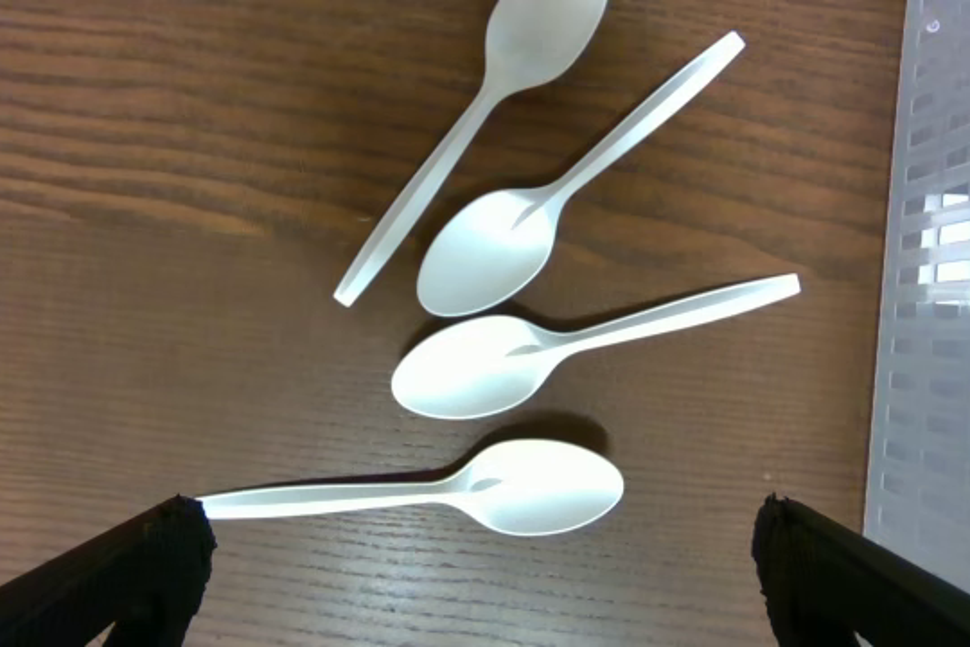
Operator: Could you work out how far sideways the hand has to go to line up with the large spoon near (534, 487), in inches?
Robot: 0.9 inches to the right, roughly.
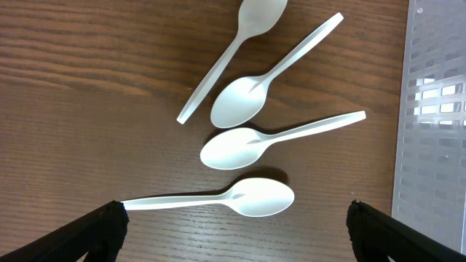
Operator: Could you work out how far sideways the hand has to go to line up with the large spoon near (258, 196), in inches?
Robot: 0.9 inches to the right, roughly.
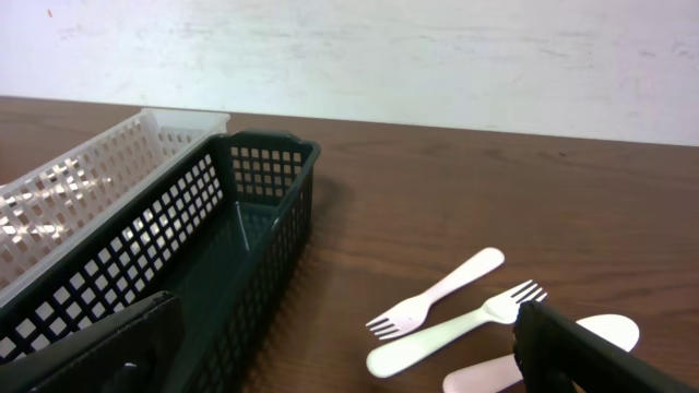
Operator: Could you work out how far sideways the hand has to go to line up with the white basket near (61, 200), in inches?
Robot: 11.0 inches to the left, roughly.
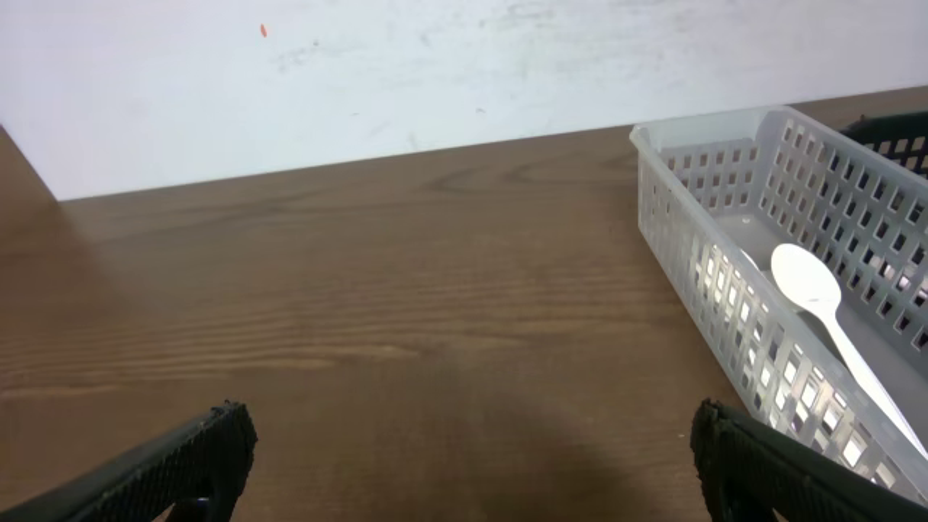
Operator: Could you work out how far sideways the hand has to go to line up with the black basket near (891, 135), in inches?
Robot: 12.1 inches to the right, roughly.
